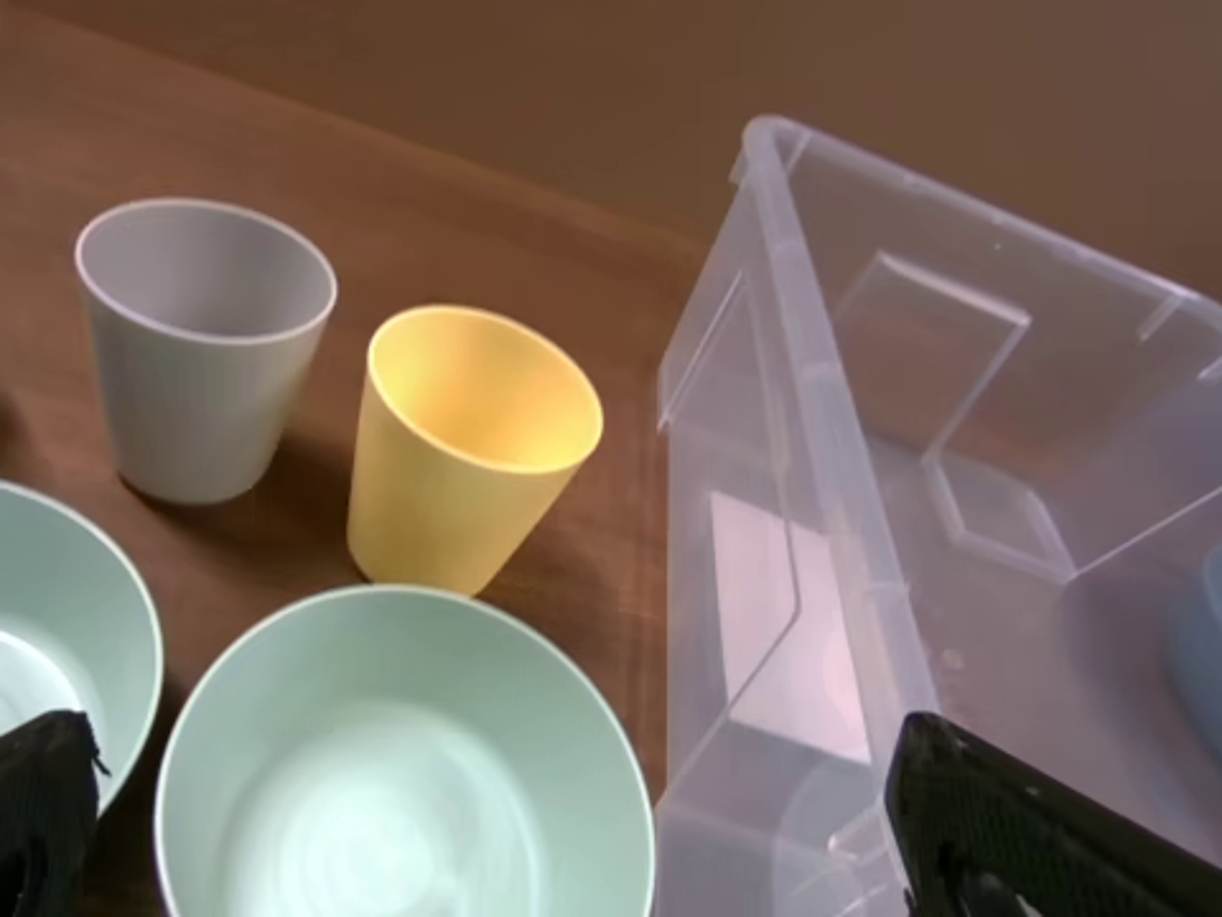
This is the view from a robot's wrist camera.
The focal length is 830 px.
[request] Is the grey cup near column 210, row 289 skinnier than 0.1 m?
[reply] Yes
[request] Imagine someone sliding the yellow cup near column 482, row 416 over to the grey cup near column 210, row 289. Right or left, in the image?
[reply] Left
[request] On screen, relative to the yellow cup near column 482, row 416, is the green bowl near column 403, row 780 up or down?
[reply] Down
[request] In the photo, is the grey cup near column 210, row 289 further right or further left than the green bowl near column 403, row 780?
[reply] Left
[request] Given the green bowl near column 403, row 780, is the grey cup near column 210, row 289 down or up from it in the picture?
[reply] Up
